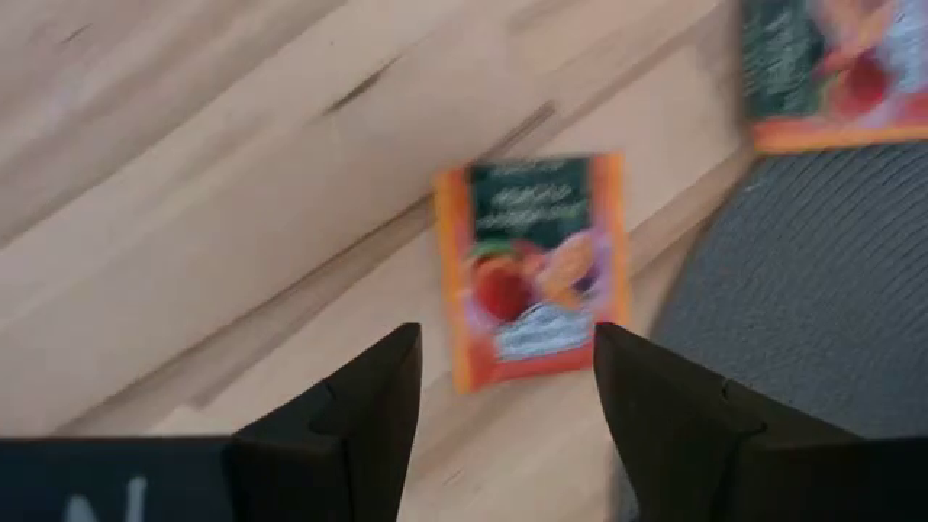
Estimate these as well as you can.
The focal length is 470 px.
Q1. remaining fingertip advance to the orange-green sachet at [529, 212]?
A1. 56 mm.

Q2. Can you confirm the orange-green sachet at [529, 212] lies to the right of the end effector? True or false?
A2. True.

